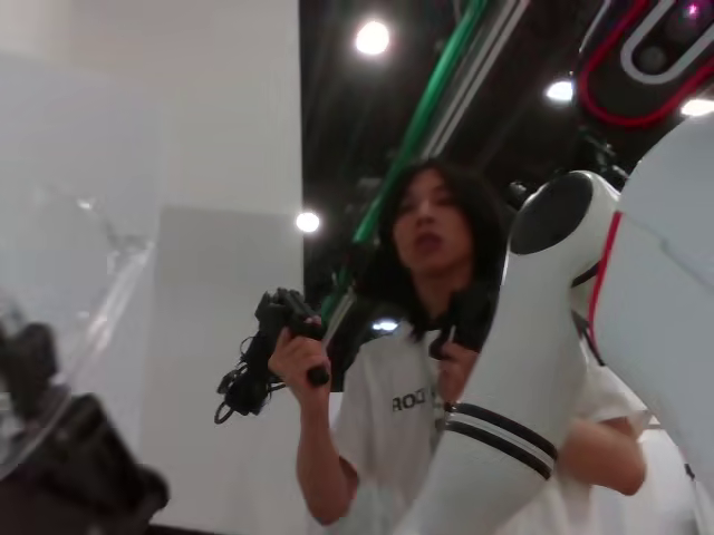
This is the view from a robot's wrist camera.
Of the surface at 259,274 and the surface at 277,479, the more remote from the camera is the surface at 259,274.
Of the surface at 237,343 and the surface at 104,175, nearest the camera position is the surface at 104,175.
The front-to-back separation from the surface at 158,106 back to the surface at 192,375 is 0.8 metres.
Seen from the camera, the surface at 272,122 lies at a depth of 2.2 metres.
